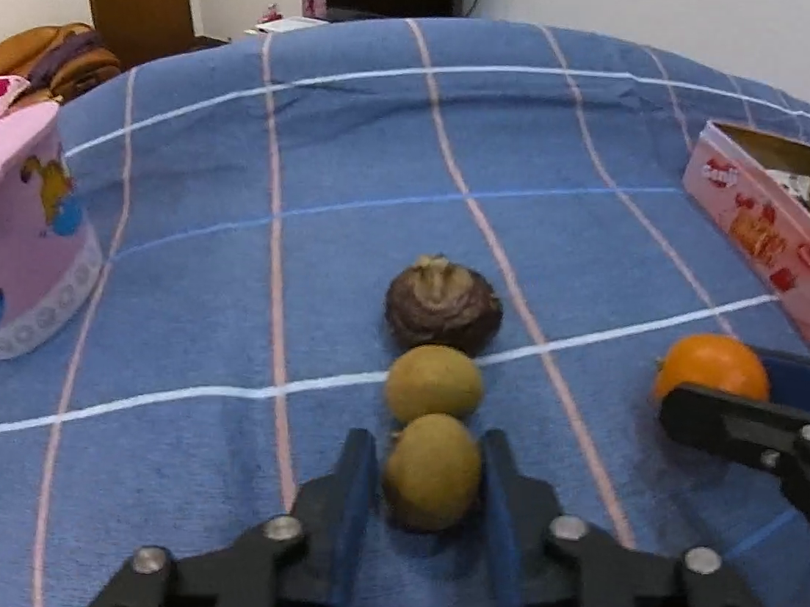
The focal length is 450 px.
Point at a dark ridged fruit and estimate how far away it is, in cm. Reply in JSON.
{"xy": [443, 302], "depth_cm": 13.7}
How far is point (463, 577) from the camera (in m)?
0.103
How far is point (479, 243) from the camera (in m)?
0.186
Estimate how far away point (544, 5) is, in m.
1.099
